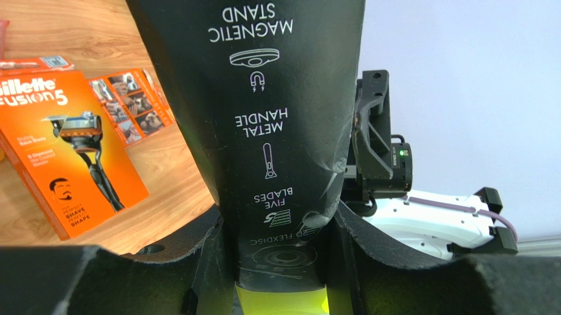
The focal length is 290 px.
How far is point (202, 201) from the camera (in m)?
0.497
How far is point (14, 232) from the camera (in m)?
0.292
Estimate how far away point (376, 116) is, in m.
0.234
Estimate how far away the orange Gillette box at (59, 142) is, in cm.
30.2
